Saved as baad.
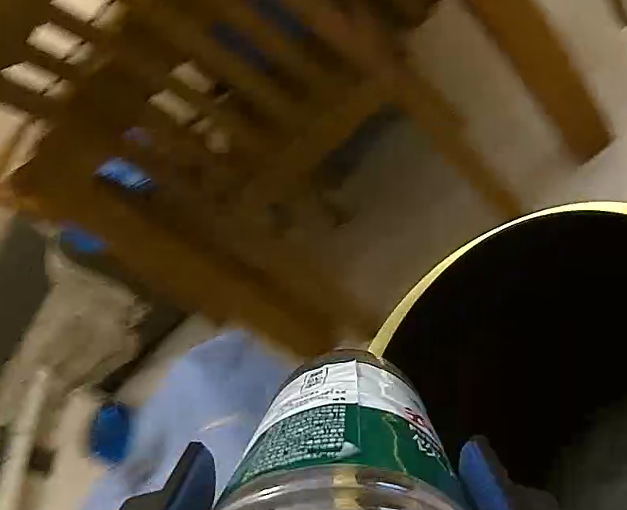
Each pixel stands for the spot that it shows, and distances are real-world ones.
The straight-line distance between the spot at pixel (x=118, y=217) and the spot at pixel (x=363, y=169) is 78.7 cm.
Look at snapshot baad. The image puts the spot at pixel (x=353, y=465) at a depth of 8.4 cm.
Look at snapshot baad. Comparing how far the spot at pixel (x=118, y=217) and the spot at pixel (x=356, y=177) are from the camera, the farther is the spot at pixel (x=356, y=177).
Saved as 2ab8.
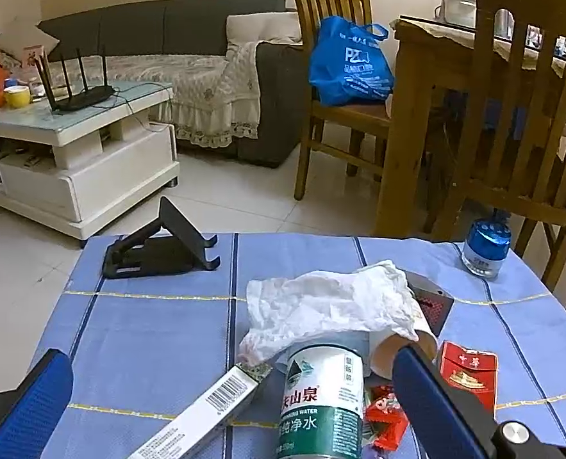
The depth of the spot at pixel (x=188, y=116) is 180.9 cm.
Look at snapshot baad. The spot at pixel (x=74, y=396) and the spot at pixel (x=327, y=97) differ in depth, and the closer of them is the spot at pixel (x=327, y=97).
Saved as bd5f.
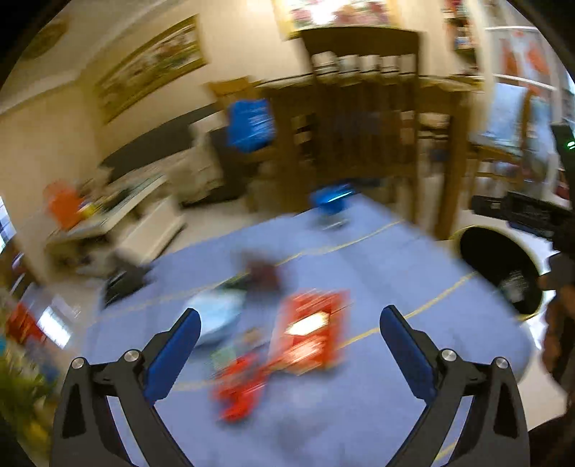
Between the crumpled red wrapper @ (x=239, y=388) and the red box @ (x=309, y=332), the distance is 9.4 cm.
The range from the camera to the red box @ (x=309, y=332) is 22.1 cm.
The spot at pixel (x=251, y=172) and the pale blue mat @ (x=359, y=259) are 118.8 cm apart.
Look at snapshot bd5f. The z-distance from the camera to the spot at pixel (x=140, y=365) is 5.8 cm.
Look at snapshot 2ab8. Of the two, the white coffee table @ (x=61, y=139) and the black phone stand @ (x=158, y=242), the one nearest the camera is the black phone stand.
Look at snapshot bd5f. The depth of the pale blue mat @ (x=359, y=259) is 31.7 cm.
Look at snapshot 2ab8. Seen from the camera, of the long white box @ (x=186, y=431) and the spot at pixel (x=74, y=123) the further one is the spot at pixel (x=74, y=123).
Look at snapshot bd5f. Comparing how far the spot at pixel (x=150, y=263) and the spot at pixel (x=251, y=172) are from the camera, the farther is the spot at pixel (x=251, y=172).
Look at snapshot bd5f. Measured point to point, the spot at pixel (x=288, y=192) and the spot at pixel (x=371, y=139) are 40.4 cm apart.
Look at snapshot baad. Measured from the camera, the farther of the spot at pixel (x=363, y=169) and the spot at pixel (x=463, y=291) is the spot at pixel (x=363, y=169).
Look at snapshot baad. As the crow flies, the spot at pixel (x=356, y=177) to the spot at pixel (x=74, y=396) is 122.9 cm.
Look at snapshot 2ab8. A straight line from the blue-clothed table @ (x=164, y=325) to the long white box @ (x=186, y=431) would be 16.3 cm long.
